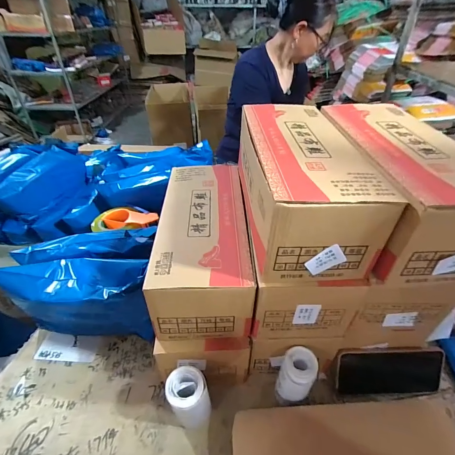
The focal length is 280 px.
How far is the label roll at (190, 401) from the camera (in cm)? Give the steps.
Opposite edges: (187, 365), (187, 428)
Physical size across the line of sight ~ 8.5 cm
Size in the image = 428 - 365 = 63 px
Distance = focal length * physical size / size in the image = 280 * 8.5 / 63 = 37.8 cm
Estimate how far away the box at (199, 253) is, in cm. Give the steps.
Opposite edges: (193, 166), (202, 338)
Physical size across the line of sight ~ 28.0 cm
Size in the image = sqrt((202 - 193)**2 + (338 - 166)**2) = 172 px
Distance = focal length * physical size / size in the image = 280 * 28.0 / 172 = 45.6 cm
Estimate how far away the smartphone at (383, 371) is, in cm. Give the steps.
Opposite edges: (336, 373), (442, 370)
Physical size across the line of sight ~ 15.9 cm
Size in the image = sqrt((442 - 336)**2 + (373 - 370)**2) = 106 px
Distance = focal length * physical size / size in the image = 280 * 15.9 / 106 = 42.0 cm
